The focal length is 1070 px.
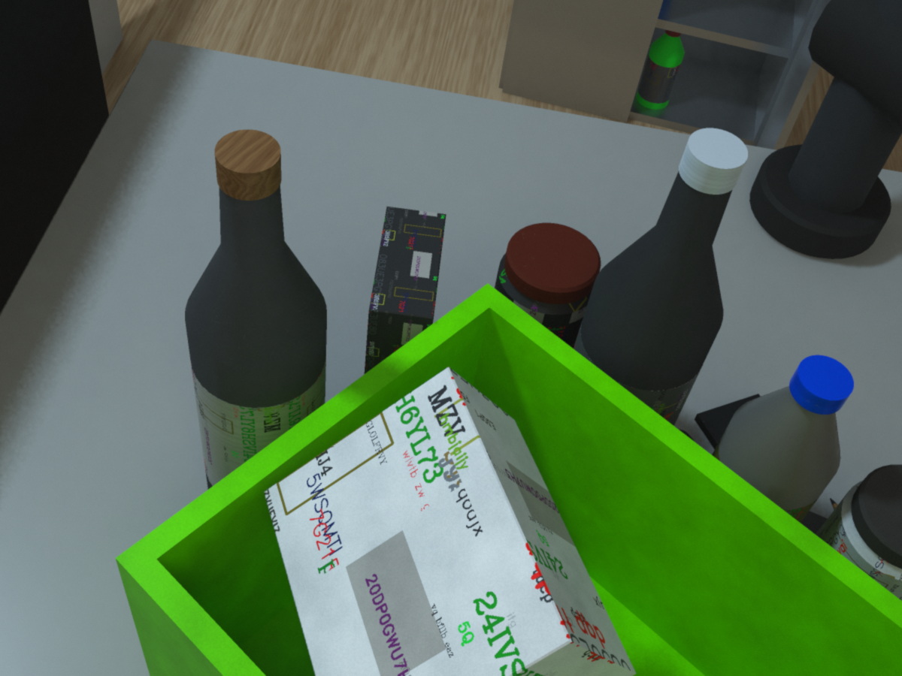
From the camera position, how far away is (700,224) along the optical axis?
546 mm

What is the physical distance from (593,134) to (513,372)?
1.392 ft

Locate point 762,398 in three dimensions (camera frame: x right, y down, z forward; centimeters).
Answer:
(17.7, 3.4, 60.8)

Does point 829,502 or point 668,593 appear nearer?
point 668,593

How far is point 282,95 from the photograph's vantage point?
984 millimetres

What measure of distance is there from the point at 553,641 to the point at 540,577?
2.7 cm

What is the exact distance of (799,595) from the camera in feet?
1.838

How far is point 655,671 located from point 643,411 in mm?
189

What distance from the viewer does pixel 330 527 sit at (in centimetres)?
50.6

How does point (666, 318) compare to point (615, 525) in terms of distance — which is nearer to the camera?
point (666, 318)

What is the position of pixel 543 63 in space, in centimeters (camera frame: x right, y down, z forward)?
(17.9, -52.9, 206.0)

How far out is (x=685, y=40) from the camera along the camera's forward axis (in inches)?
87.62

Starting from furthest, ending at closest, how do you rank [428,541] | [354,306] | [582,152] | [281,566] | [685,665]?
1. [582,152]
2. [354,306]
3. [685,665]
4. [281,566]
5. [428,541]

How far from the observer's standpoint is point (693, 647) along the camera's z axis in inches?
26.01

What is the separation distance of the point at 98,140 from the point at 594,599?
63.5 centimetres

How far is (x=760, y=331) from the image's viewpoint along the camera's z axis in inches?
33.94

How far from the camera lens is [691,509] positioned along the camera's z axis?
1.924 feet
